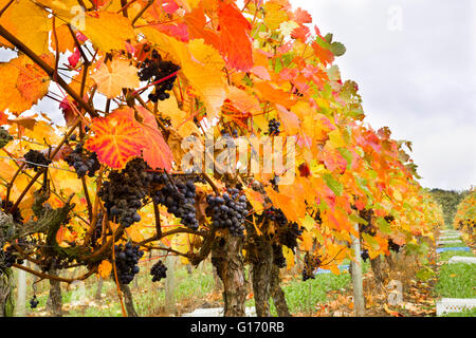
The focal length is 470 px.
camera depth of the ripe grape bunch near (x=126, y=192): 86 centimeters
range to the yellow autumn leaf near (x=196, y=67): 77 centimeters
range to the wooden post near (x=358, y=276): 332 centimeters
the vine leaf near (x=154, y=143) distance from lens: 79 centimeters
